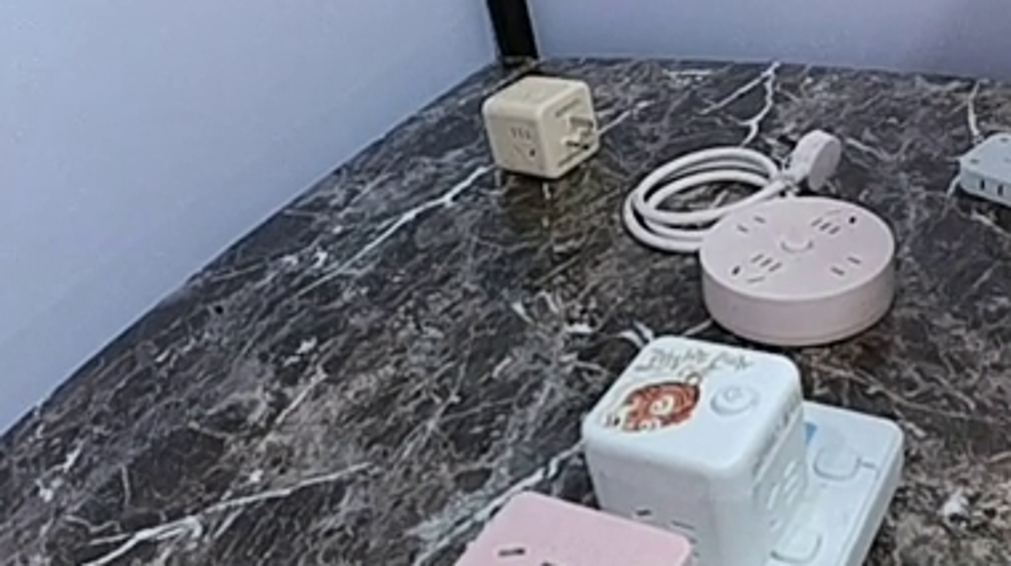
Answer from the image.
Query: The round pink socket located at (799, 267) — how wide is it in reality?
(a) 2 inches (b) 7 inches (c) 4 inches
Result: (c)
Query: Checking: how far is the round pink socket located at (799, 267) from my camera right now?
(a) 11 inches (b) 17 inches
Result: (b)
